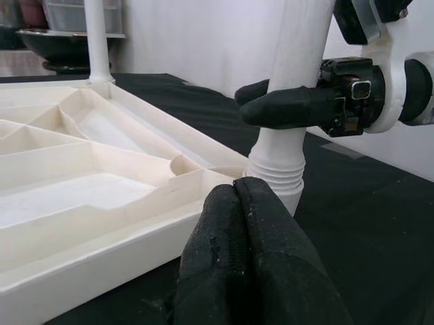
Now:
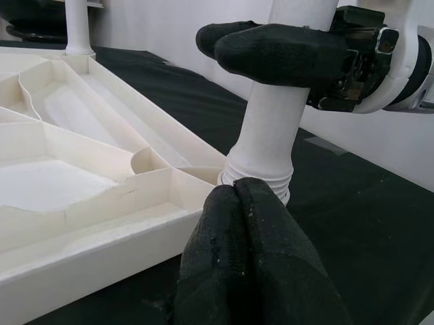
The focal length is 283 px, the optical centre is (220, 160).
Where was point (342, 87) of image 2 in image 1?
moved
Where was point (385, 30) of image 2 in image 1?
moved
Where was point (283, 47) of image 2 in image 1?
moved
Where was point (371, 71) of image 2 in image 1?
moved
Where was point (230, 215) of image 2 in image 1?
on the gripper
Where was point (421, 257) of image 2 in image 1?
out of view
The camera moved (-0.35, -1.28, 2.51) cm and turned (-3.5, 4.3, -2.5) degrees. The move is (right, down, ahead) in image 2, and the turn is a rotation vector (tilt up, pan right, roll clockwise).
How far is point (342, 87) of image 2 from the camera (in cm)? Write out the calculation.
Same point in image 1: it moved, so can't triangulate
Estimated depth ~ 15.5 cm
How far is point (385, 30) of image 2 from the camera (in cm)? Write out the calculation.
Same point in image 1: it moved, so can't triangulate
Estimated depth ~ 14.5 cm
